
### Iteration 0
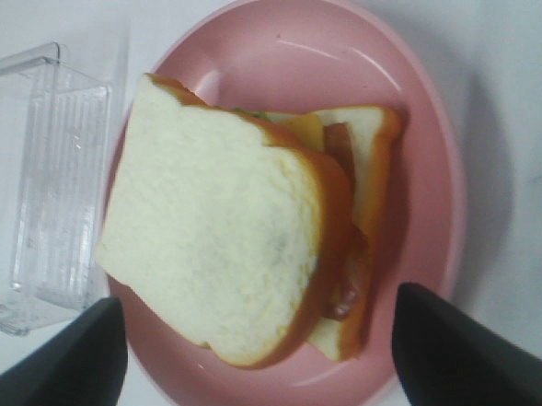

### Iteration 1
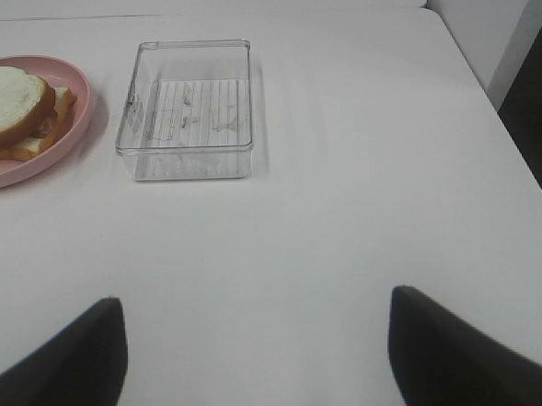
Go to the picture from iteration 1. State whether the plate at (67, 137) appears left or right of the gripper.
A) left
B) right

A

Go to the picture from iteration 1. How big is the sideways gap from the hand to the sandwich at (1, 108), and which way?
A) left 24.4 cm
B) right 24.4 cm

A

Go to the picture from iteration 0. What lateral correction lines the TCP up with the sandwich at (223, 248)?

left 1.0 cm

